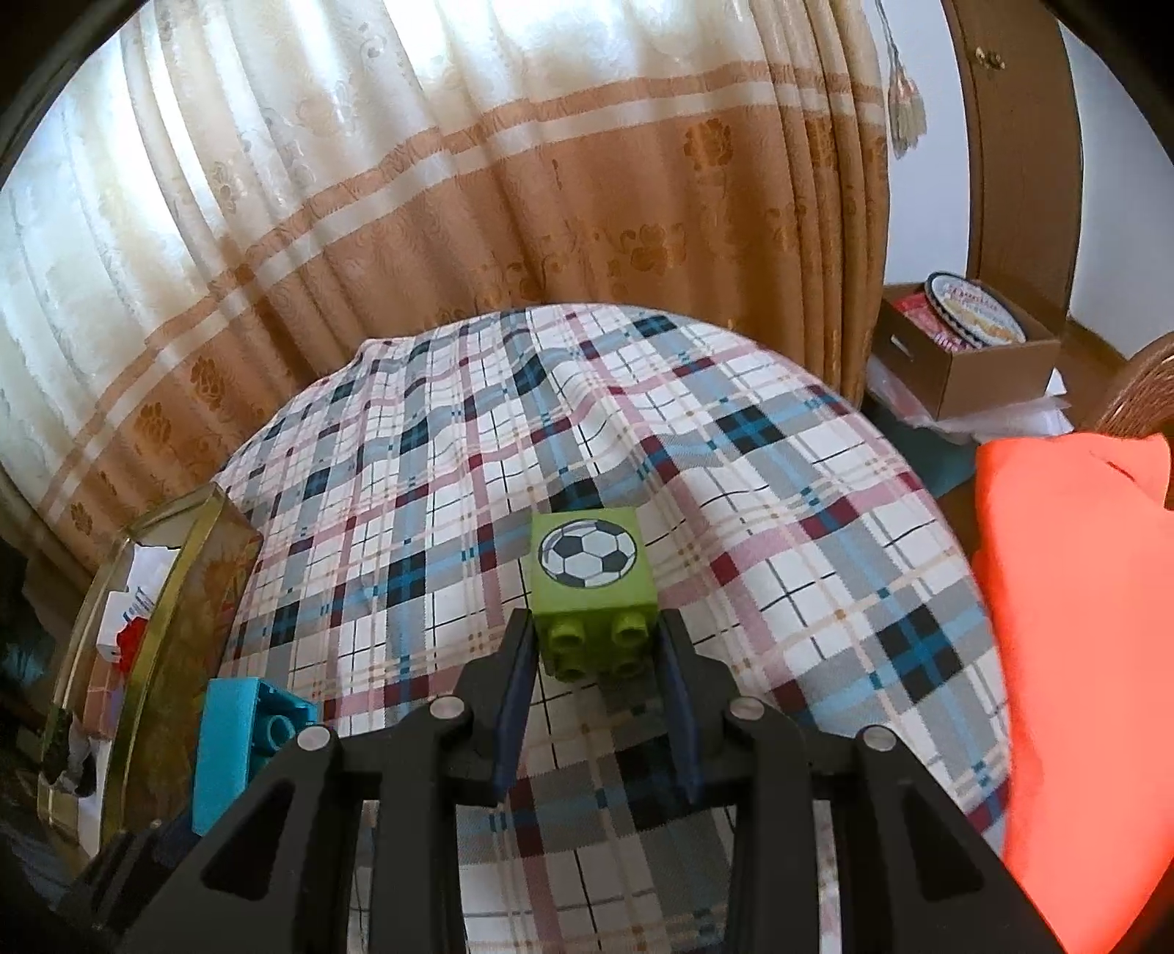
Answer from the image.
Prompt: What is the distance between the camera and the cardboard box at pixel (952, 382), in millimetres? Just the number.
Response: 545

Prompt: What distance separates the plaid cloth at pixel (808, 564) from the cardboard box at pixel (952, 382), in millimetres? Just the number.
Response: 703

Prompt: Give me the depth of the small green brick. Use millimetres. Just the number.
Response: 107

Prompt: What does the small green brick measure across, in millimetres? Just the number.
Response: 30

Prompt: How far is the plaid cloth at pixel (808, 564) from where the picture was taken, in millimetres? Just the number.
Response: 128

